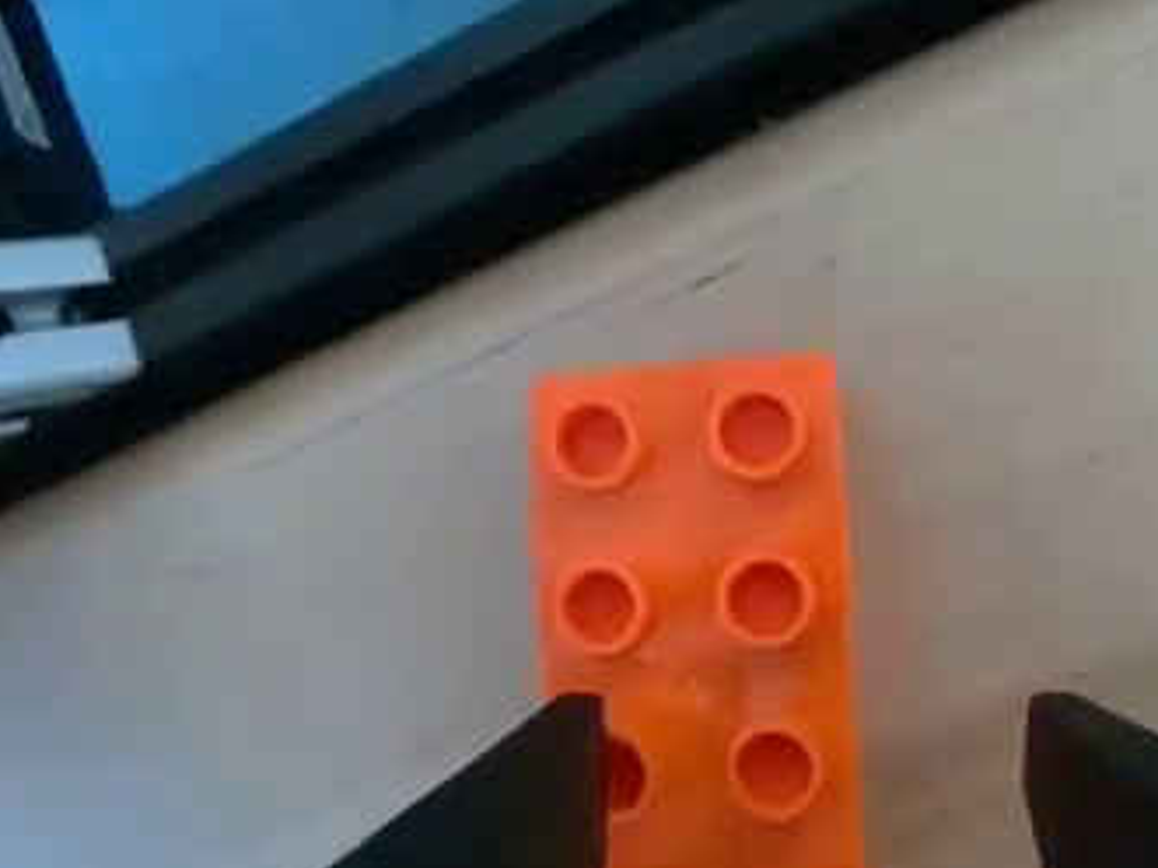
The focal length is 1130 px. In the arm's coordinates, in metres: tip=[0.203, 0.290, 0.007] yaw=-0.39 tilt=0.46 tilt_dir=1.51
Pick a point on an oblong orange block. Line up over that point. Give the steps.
Oblong orange block: pixel (697, 642)
Going straight down, the gripper lands at: (842, 755)
Error right in the picture ≈ -0.013 m
Error up in the picture ≈ 0.011 m
Picture right, in the arm's axes = (cos(yaw), sin(yaw)) = (cos(-0.39), sin(-0.39)) = (0.925, -0.380)
Picture up, in the arm's axes = (-sin(yaw), cos(yaw)) = (0.380, 0.925)
Move = error right · picture right + error up · picture up = -0.013 · (0.925, -0.380) + 0.011 · (0.380, 0.925) = (-0.008, 0.015) m
New position = tip + move = (0.203, 0.290) + (-0.008, 0.015) = (0.195, 0.305) m
Distance to move = √((-0.008)² + 0.015²) = 0.017 m
Lined up before the move (within 0.02 m)? 0.017 < 0.02, so yes
